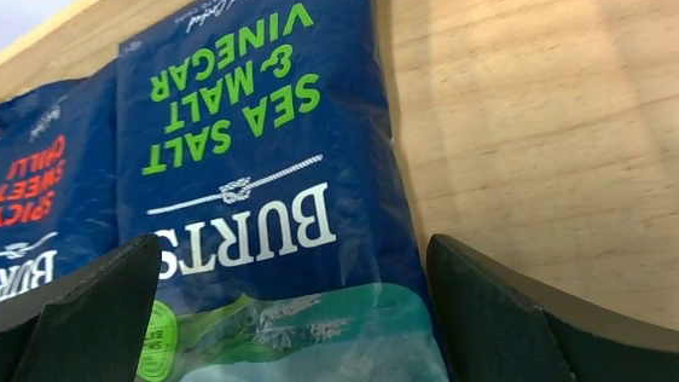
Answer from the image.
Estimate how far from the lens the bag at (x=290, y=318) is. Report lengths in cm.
The bag at (x=290, y=318) has a depth from the camera of 14.1cm.

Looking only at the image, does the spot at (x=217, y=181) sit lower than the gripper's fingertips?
No.

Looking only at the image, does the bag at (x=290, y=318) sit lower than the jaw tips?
Yes.

